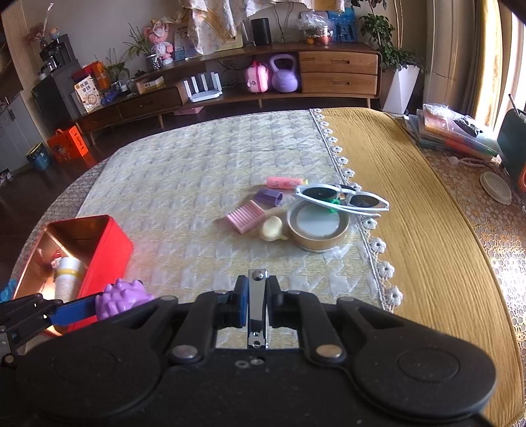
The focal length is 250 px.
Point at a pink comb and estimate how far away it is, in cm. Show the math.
Location: (247, 215)
Edges: (233, 225), (259, 206)
Apparent size = sqrt((259 - 233)**2 + (225 - 206)**2) = 32 px
True size ~ 4.5 cm
Depth = focal length * true size / apparent size = 250 * 4.5 / 32 = 35.2 cm
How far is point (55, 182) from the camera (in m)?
1.625
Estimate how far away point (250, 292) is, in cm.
11.1
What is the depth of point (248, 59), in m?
1.534
